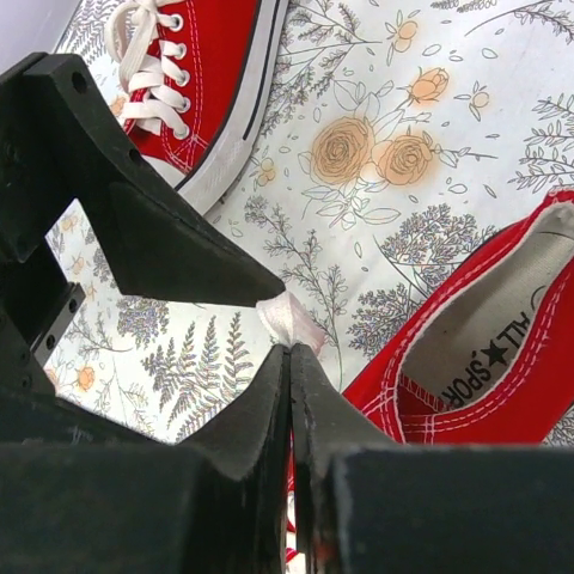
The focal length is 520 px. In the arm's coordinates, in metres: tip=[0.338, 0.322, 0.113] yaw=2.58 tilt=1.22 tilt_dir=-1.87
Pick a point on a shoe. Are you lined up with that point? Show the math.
Shoe: pixel (530, 349)
Going straight down, the gripper lands at: (370, 371)
Offset right in the picture ≈ 0.055 m
Offset up in the picture ≈ 0.003 m
Picture right, in the arm's axes = (cos(yaw), sin(yaw)) = (cos(2.58), sin(2.58)) = (-0.846, 0.533)
Picture up, in the arm's axes = (-sin(yaw), cos(yaw)) = (-0.533, -0.846)
Move = offset right × picture right + offset up × picture up = 0.055 × (-0.846, 0.533) + 0.003 × (-0.533, -0.846) = (-0.048, 0.027) m
New position = tip + move = (0.338, 0.322) + (-0.048, 0.027) = (0.290, 0.349) m
Distance to move = √((-0.048)² + 0.027²) = 0.055 m
Lined up (within 0.02 m)? 0.055 ≥ 0.02, so no
